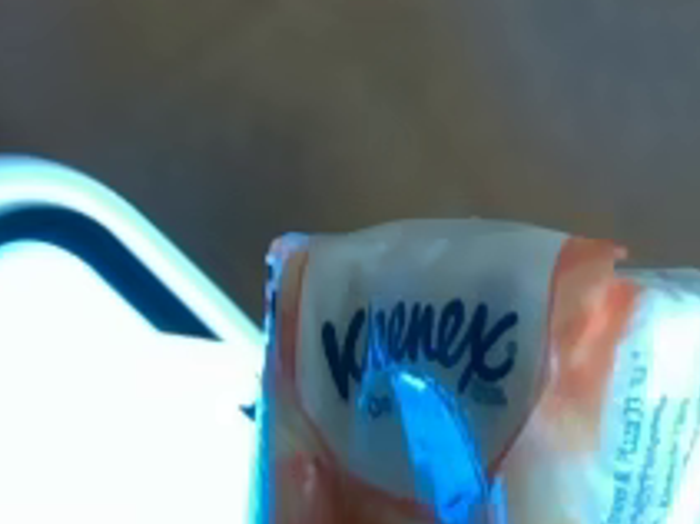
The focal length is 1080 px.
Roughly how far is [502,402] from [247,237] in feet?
0.61

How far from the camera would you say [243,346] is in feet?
0.64

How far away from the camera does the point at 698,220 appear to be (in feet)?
0.70

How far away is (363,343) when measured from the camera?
0.10 metres

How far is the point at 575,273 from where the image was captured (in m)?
0.09

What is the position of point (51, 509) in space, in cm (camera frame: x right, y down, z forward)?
(-4.4, 3.7, 17.0)

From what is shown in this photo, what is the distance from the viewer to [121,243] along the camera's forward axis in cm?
18.3

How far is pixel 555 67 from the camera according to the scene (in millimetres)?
214

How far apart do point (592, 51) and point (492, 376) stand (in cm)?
13.6

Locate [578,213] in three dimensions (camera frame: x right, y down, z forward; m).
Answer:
(0.049, -0.010, 0.226)

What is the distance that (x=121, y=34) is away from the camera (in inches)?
10.10

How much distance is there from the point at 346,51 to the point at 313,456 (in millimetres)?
147

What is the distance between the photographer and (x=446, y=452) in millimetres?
91

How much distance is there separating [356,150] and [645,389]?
163 millimetres

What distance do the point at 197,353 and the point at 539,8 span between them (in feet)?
0.30

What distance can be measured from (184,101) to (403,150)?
0.05 metres

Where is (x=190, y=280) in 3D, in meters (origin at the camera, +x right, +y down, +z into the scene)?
(-0.026, 0.003, 0.190)

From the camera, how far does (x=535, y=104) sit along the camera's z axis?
0.22 m
